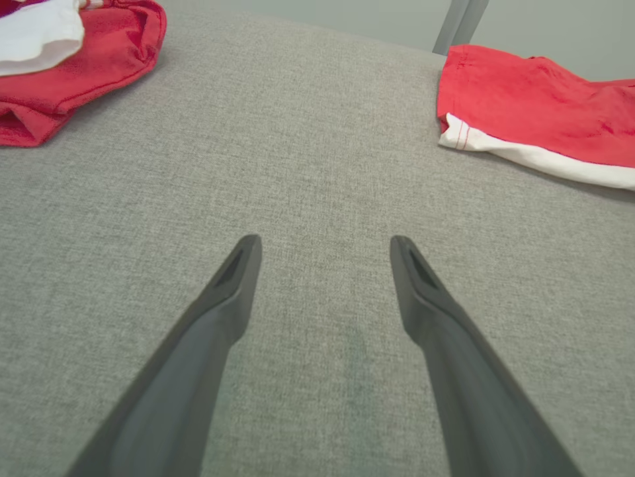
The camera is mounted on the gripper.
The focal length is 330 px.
[request] Camera-to-point at (613, 219) range?
[reply] 201mm
[request] Camera-to-point at (208, 318) range?
[reply] 74mm
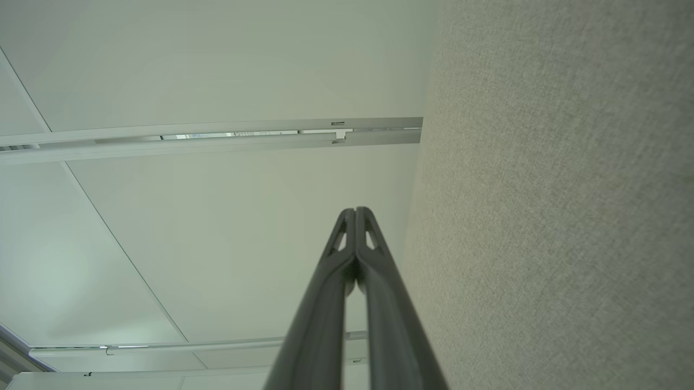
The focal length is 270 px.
[request] Camera-to-point at (251, 220) range?
[reply] 825mm
[request] Camera-to-point at (643, 240) range?
[reply] 110mm
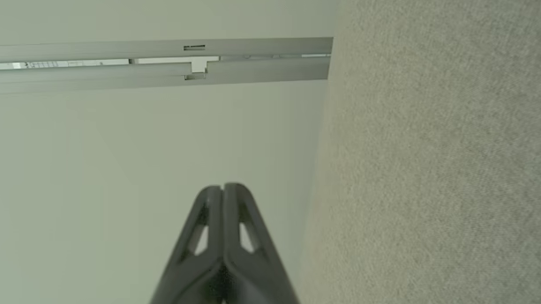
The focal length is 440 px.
[request] Camera-to-point at (158, 118) range?
[reply] 731mm
[request] Camera-to-point at (375, 142) range?
[reply] 307mm
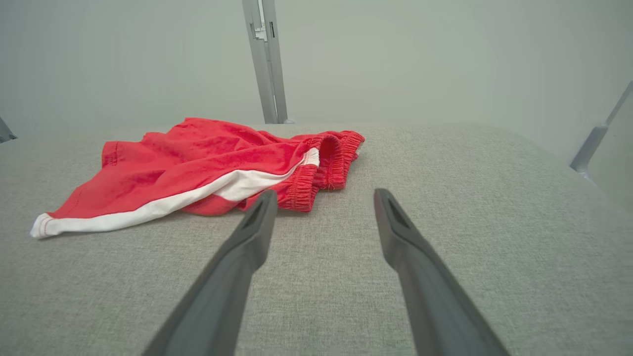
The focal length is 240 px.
[request] Camera-to-point at (203, 168) range?
[reply] 251mm
[request] Camera-to-point at (82, 23) range?
[reply] 615mm
